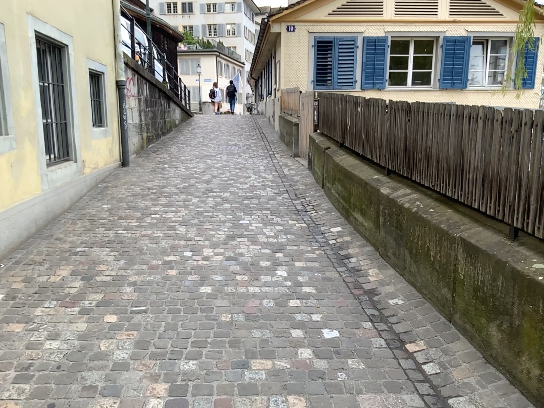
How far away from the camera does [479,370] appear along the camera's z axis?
94.5 inches

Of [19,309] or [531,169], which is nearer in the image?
[531,169]

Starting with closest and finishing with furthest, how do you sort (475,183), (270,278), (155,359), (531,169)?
(531,169) → (155,359) → (475,183) → (270,278)

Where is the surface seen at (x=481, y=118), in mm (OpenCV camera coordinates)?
(1171, -478, 2676)

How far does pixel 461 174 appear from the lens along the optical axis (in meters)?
2.96

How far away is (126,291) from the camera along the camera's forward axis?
10.6ft

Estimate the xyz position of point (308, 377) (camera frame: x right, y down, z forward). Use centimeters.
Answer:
(18, 86, 237)

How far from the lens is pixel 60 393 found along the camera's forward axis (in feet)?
7.11

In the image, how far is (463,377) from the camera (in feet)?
7.75

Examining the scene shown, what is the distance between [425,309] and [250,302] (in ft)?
3.72

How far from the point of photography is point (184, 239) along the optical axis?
4.39m

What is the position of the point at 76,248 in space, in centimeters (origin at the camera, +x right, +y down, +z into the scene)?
(-167, 38, 407)

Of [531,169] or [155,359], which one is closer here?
[531,169]

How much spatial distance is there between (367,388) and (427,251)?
46.7 inches

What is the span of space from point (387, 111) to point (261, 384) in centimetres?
272

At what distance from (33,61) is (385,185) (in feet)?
10.8

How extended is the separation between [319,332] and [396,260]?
3.87ft

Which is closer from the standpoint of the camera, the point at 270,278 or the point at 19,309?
the point at 19,309

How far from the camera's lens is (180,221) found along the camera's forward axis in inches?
195

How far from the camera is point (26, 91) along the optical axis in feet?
13.8

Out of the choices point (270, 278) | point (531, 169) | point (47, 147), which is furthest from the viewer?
point (47, 147)

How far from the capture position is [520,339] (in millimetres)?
2210

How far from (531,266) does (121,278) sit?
2.63 metres
